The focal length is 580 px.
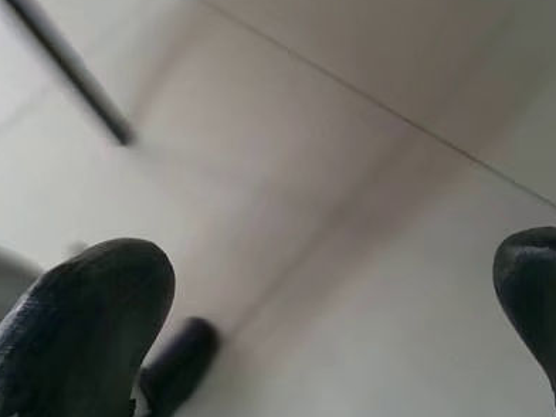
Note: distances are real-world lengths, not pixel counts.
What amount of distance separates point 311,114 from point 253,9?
23.0 centimetres

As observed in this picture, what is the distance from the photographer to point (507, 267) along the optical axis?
0.101m

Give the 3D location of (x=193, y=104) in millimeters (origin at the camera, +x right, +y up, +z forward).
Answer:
(-135, 167, 917)

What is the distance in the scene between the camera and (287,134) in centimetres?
86.7

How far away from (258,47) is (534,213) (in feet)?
1.656

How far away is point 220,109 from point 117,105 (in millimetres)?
175

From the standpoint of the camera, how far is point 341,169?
0.836 m

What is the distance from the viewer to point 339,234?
805mm

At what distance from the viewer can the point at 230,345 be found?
0.733 m

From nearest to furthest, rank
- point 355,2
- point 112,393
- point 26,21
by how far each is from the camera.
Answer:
point 112,393 → point 26,21 → point 355,2

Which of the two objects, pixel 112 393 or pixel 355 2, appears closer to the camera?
pixel 112 393

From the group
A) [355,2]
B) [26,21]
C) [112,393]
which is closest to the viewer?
[112,393]

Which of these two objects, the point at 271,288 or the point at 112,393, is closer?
the point at 112,393

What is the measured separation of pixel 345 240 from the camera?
2.634 ft

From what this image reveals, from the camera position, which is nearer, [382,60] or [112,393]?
[112,393]

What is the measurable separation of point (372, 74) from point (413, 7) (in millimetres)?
142

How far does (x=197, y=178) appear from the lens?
0.852 metres

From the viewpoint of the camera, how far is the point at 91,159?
2.917 feet

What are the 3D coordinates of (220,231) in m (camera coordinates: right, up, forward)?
(-0.081, -0.033, 0.814)

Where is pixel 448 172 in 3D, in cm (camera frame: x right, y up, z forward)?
(24.6, 5.2, 82.3)

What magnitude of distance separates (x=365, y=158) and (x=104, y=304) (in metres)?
0.783

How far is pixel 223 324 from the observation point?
2.456ft

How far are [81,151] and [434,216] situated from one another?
1.791 feet
